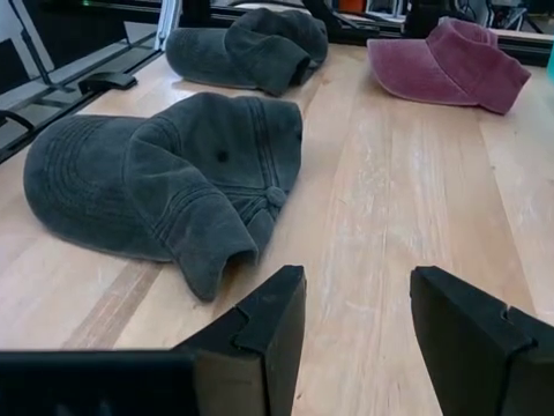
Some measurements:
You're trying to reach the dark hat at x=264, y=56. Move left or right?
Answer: left
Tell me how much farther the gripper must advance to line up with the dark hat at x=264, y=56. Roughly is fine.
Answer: 373 millimetres
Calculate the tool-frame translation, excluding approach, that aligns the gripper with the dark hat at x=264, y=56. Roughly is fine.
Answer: 78 millimetres left and 71 millimetres up
